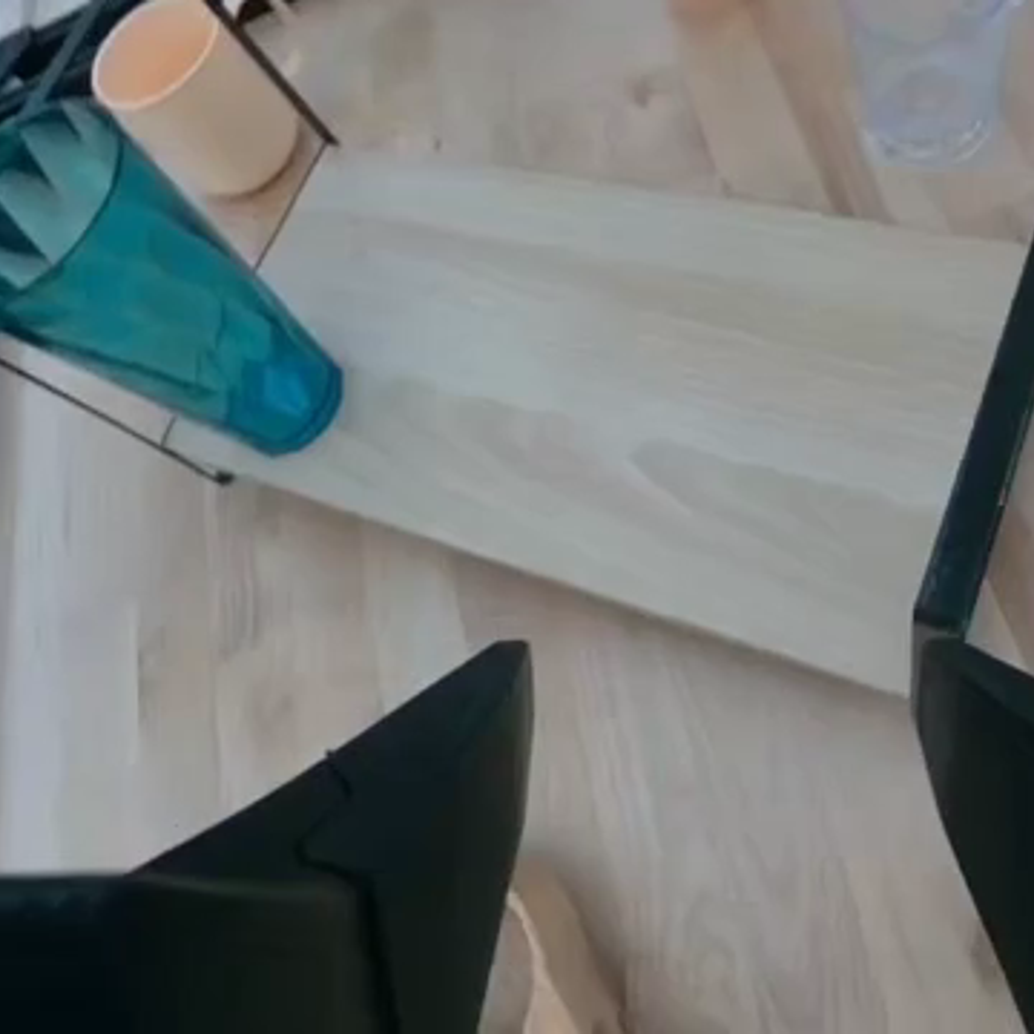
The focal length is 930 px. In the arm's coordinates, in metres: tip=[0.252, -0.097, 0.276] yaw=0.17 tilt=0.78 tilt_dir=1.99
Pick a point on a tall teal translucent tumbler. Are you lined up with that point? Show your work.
Tall teal translucent tumbler: pixel (73, 254)
Going straight down, the gripper lands at: (849, 851)
Error right in the image ≈ -0.230 m
Error up in the image ≈ 0.179 m
Image right, in the arm's axes = (cos(yaw), sin(yaw)) = (cos(0.17), sin(0.17)) = (0.986, 0.169)
Image up, in the arm's axes = (-sin(yaw), cos(yaw)) = (-0.169, 0.986)
Move = error right × image right + error up × image up = -0.230 × (0.986, 0.169) + 0.179 × (-0.169, 0.986) = (-0.257, 0.138) m
Goal = tip + move = (0.252, -0.097) + (-0.257, 0.138) = (-0.005, 0.041) m
Distance to move = √((-0.257)² + 0.138²) = 0.292 m
Lined up (within 0.02 m)? 0.292 ≥ 0.02, so no
